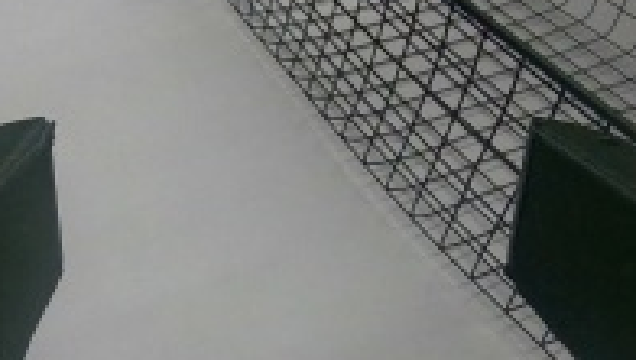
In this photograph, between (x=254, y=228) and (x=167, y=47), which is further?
(x=167, y=47)

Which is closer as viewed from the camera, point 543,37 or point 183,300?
point 183,300

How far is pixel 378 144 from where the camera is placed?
25.9cm

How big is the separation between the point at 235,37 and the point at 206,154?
0.252ft

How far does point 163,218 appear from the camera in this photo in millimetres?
220

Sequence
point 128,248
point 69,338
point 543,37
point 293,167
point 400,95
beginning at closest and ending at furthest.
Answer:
point 69,338
point 128,248
point 293,167
point 400,95
point 543,37

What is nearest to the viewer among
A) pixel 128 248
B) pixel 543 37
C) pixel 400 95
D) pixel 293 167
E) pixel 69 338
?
pixel 69 338

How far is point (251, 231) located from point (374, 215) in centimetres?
4.1

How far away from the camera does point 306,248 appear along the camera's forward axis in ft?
0.716

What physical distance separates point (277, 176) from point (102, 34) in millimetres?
112

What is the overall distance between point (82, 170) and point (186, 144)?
0.037m

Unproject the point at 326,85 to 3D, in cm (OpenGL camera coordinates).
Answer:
(0.2, 3.7, -28.1)

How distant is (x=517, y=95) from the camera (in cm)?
28.7

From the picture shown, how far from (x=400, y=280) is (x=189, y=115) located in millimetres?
101

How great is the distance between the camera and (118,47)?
287mm

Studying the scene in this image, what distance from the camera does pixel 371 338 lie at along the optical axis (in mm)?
197

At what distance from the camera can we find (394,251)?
22.2 cm

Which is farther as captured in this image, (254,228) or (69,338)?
(254,228)

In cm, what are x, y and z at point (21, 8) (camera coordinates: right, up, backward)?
(-13.3, 7.7, -30.2)

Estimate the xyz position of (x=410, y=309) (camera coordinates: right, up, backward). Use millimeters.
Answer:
(26, -37, -206)

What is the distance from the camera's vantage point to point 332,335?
0.196 m

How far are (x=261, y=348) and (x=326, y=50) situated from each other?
0.149 meters

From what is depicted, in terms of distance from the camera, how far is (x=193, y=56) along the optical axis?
0.942ft
